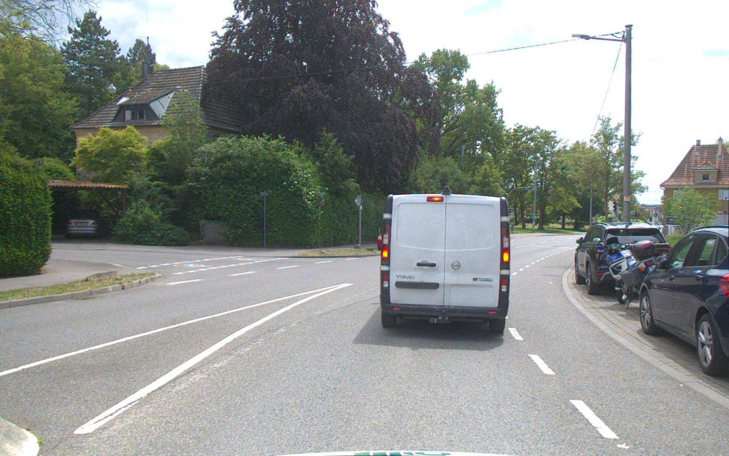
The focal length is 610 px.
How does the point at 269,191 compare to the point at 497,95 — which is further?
the point at 497,95

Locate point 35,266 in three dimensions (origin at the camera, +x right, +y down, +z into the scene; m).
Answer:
(-9.07, 1.09, 16.61)

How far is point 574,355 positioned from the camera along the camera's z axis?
24.7ft

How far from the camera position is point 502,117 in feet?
233

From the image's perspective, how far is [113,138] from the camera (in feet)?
108

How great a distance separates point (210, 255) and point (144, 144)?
11.0 m

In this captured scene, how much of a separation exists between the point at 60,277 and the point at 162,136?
2411 centimetres

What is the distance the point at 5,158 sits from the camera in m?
16.1

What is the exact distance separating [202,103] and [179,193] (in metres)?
9.70

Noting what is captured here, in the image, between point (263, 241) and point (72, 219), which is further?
point (72, 219)

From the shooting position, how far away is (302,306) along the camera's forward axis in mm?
11061

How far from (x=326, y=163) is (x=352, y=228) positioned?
4.35 meters

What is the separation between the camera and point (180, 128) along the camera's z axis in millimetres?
34366

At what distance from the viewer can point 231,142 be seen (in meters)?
33.3

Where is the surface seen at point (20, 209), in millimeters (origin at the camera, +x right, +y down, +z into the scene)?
(-9248, -381, 16206)

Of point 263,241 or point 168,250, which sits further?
point 263,241

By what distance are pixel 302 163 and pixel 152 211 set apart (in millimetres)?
8717

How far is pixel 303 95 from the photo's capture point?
119 feet

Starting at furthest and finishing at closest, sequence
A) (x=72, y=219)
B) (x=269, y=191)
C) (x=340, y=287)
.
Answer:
(x=72, y=219) → (x=269, y=191) → (x=340, y=287)

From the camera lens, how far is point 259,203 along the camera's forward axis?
3213cm

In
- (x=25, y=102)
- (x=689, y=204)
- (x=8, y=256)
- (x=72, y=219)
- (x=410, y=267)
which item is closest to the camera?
(x=410, y=267)

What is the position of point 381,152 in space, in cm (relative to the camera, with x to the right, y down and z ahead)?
(70, -448, 4001)

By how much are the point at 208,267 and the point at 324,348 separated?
48.2 feet
